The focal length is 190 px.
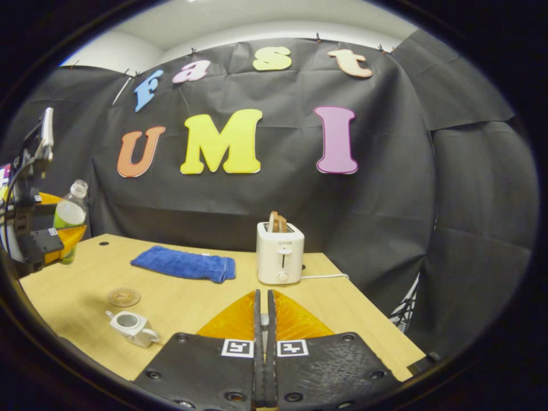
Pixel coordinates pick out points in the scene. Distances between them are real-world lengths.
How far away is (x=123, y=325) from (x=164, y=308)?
0.16m

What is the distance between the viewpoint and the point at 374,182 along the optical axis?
2.035 feet

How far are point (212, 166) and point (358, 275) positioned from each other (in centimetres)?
78.1

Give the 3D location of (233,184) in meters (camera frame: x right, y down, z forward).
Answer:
(-0.155, -0.095, 0.721)

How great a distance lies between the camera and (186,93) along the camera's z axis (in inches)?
28.84

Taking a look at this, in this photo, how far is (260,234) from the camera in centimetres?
50.5

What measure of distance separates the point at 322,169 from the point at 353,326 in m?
0.55

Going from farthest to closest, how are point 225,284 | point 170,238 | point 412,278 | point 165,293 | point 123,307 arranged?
point 170,238, point 412,278, point 225,284, point 165,293, point 123,307

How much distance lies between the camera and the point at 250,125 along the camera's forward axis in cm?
69.5

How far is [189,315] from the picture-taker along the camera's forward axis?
0.30 meters

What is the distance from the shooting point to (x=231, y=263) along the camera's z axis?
0.62m

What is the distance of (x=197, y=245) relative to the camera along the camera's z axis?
76.9 cm

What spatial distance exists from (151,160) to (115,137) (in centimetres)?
46.3

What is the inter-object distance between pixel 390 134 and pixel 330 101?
27.6cm

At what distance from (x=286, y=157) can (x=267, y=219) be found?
0.894ft

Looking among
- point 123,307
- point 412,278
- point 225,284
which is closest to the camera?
point 123,307

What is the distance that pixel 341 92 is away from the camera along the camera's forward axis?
61.4 cm

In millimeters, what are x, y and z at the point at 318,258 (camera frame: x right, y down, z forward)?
(175, 229, 688)

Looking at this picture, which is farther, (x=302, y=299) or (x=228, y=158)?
(x=228, y=158)

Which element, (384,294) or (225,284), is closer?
(225,284)

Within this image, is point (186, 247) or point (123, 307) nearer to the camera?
point (123, 307)

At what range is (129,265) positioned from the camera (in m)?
0.49

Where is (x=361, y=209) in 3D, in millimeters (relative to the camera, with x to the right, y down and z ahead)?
(325, 8, 650)
